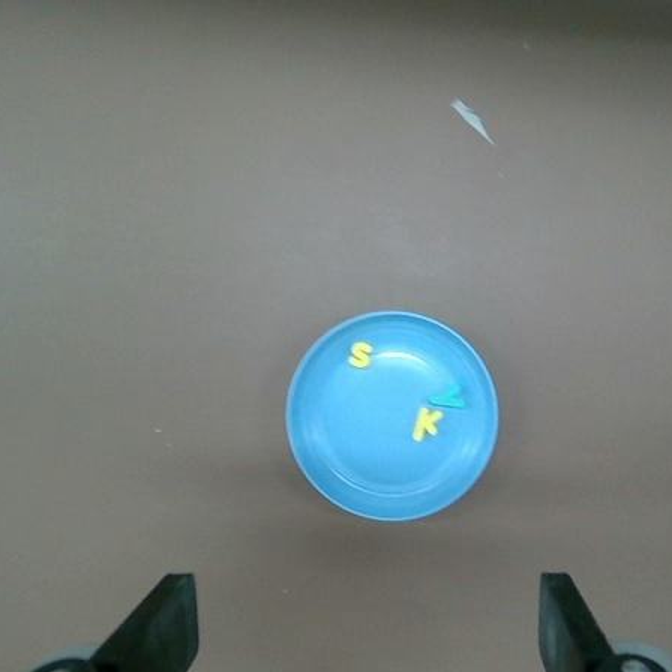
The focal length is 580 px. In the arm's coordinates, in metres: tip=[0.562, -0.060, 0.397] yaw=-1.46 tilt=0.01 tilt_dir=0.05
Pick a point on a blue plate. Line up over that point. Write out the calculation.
Blue plate: at (393, 404)
Where the gripper would land: (396, 400)
Error right in the picture: about -0.002 m
Error up in the picture: about -0.004 m
Picture right, in the arm's axes = (cos(yaw), sin(yaw)) = (cos(-1.46), sin(-1.46)) = (0.111, -0.994)
Picture up, in the arm's axes = (-sin(yaw), cos(yaw)) = (0.994, 0.111)
Move = error right * picture right + error up * picture up = -0.002 * (0.111, -0.994) + (-0.004) * (0.994, 0.111) = (-0.004, 0.002) m
New position = tip + move = (0.562, -0.060) + (-0.004, 0.002) = (0.558, -0.058) m
Length of the move = sqrt((-0.004)^2 + 0.002^2) = 0.004 m
Lined up to begin with (within 0.02 m)? 0.004 < 0.02, so yes
